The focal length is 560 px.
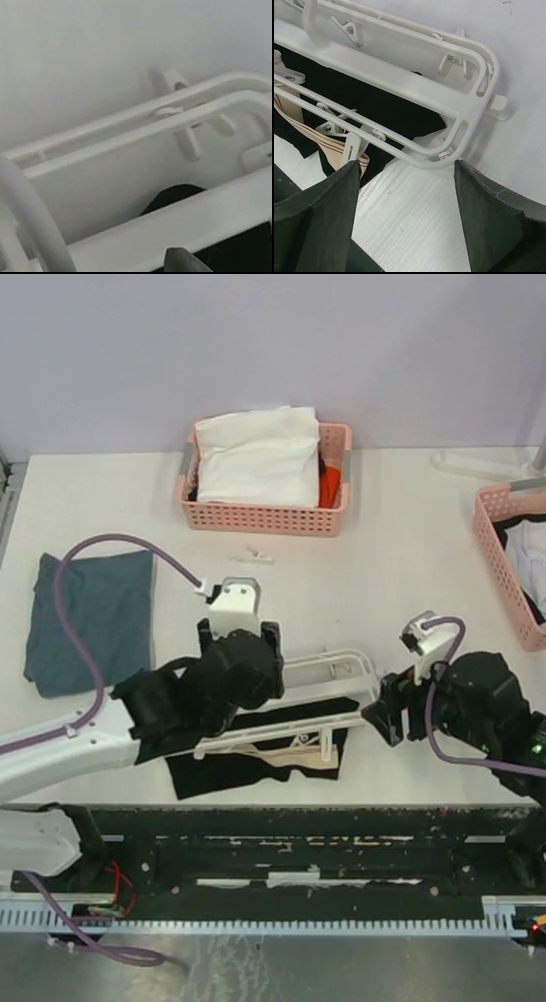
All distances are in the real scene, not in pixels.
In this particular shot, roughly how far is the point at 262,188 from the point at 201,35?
10.2cm

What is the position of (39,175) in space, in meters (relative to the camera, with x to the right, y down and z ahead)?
(-0.053, 0.022, 0.298)

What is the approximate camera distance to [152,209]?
0.999 ft

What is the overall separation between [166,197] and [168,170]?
0.017 metres

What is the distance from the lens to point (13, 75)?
0.307m

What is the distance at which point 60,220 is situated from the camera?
295 mm

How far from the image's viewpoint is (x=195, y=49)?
34.5 cm

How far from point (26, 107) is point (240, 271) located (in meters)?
0.146

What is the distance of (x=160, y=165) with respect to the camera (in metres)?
0.319

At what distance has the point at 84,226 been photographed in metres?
0.298

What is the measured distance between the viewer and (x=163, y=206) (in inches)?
11.31

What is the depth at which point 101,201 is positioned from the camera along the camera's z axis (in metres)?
0.304

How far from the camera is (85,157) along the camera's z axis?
1.010ft

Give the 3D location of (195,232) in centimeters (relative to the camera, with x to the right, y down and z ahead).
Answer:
(2.9, 4.9, 28.3)

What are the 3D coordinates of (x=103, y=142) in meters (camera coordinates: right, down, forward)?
(-0.019, 0.004, 0.313)

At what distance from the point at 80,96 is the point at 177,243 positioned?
9.9cm
